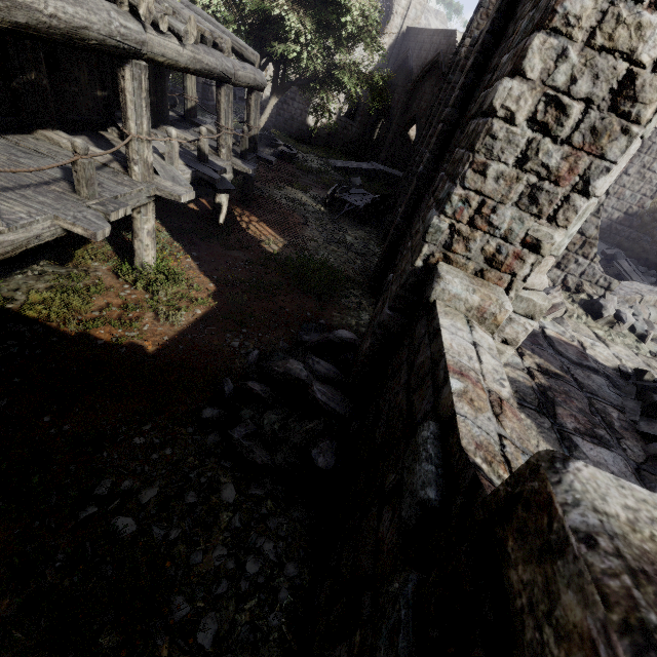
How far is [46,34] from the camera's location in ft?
12.2

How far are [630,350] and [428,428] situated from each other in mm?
8741

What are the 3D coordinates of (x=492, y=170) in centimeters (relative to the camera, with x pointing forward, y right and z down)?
(339, 169, -163)

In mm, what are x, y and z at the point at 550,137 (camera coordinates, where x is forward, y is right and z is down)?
(3154, 2134, -1838)

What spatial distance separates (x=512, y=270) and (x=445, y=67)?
26447 millimetres

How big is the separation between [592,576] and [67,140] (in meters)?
8.42

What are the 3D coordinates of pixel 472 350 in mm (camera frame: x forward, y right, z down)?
(2982, 1309, 200)

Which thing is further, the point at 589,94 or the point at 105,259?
the point at 105,259

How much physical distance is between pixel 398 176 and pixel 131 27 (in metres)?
22.7

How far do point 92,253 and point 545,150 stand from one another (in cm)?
824

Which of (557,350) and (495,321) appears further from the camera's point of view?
(557,350)

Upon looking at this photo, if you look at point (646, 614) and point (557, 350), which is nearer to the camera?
point (646, 614)

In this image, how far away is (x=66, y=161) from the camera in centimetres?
437

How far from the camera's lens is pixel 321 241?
1203 centimetres

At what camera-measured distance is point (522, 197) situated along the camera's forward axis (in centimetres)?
345

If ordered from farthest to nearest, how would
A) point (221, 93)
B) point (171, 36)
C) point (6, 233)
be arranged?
point (221, 93)
point (171, 36)
point (6, 233)

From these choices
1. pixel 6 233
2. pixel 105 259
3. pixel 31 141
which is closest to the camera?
pixel 6 233

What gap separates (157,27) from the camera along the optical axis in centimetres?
568

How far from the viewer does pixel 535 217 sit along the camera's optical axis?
352 cm

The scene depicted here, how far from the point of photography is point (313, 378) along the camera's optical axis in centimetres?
548

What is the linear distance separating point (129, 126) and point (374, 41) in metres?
14.4

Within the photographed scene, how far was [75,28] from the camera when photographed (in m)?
3.95

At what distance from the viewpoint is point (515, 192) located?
3.44 m
